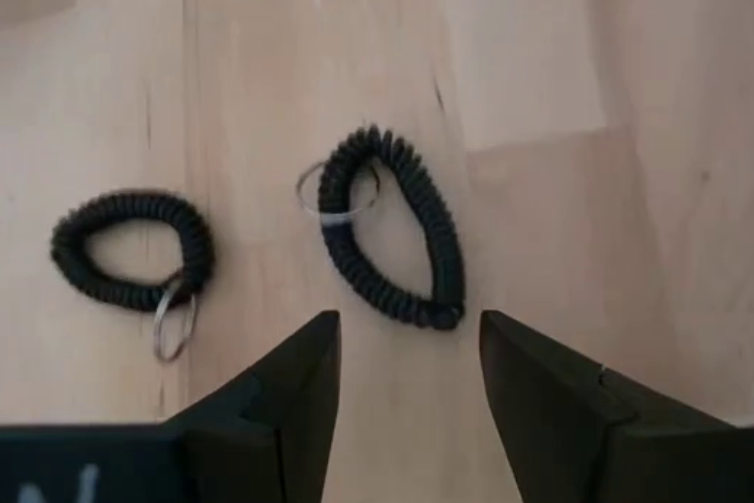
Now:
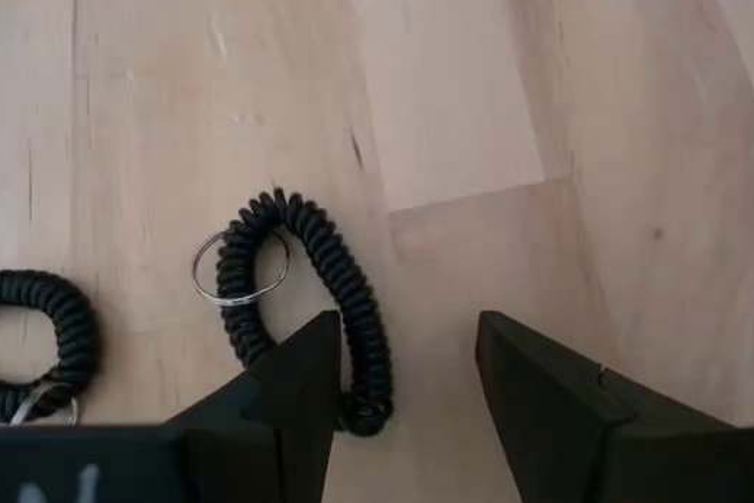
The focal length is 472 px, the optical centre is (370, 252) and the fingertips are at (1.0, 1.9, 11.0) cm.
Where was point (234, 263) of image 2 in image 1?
[333, 187]
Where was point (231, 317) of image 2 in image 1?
[328, 235]
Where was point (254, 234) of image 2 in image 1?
[351, 163]
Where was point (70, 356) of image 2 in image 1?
[192, 261]
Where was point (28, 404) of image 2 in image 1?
[169, 296]
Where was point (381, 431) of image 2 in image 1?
[456, 328]
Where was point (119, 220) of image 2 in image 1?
[228, 151]
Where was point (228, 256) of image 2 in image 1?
[328, 181]
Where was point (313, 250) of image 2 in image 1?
[402, 179]
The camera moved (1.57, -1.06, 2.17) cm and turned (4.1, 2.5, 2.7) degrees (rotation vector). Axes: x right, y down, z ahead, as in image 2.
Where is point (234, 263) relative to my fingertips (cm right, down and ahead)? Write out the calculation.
Same point in image 1: (333, 187)
Lens distortion: small
With the camera's turn undone = (333, 187) rotated by (-4.1, -2.5, -2.7) degrees = (310, 223)
Disparity in x = 310 − 234 = 76 px
Pixels from centre = 310 − 370 = -60 px
Depth = (focal length × move right − pixels from centre × move ahead) ÷ disparity = (472 × 1.57 − (-60) × 2.17) ÷ 76 = (741.04 − (-130.2)) ÷ 76 = 871.24 ÷ 76 = 11.5 cm
Right of the camera = (x − centre x) × depth ÷ focal length = (234 − 370) × 11.5 ÷ 472 = -3.3 cm
Down from the camera = (y − centre y) × depth ÷ focal length = (263 − 252) × 11.5 ÷ 472 = 0.3 cm
Offset = (right, down, depth) − fingertips = (-3.3, 0.3, 11.5) − (1.0, 1.9, 11.0) = (-4.3, -1.6, 0.5) cm
Would the fingertips close on that exact spot? maybe
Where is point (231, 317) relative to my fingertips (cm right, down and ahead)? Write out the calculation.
Same point in image 1: (328, 235)
Lens distortion: small
With the camera's turn undone = (328, 235) rotated by (-4.1, -2.5, -2.7) degrees = (307, 271)
Disparity in x = 307 − 231 = 76 px
Pixels from centre = 307 − 370 = -63 px
Depth = (focal length × move right − pixels from centre × move ahead) ÷ disparity = (472 × 1.57 − (-63) × 2.17) ÷ 76 = (741.04 − (-136.71)) ÷ 76 = 877.75 ÷ 76 = 11.5 cm
Right of the camera = (x − centre x) × depth ÷ focal length = (231 − 370) × 11.5 ÷ 472 = -3.4 cm
Down from the camera = (y − centre y) × depth ÷ focal length = (317 − 252) × 11.5 ÷ 472 = 1.6 cm
Offset = (right, down, depth) − fingertips = (-3.4, 1.6, 11.5) − (1.0, 1.9, 11.0) = (-4.4, -0.3, 0.5) cm
Would the fingertips close on that exact spot? maybe
